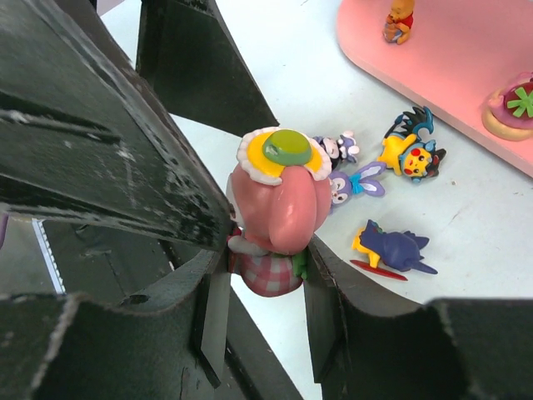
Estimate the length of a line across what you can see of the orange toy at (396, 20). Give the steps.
Real size ≈ 2.9 cm
Edge pixels: (386, 18), (412, 23)
Size in pixels = √((412 - 386)² + (23 - 18)²) = 26 px
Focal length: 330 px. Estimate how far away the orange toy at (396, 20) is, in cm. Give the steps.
Distance from the camera = focal length × real size / size in pixels = 330 × 2.9 / 26 = 36.8 cm
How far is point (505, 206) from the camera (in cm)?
31.4
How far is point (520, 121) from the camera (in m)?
0.285
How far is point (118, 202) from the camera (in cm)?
8.0
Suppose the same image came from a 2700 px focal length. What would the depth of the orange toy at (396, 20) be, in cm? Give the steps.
Distance from the camera = focal length × real size / size in pixels = 2700 × 2.9 / 26 = 301.2 cm
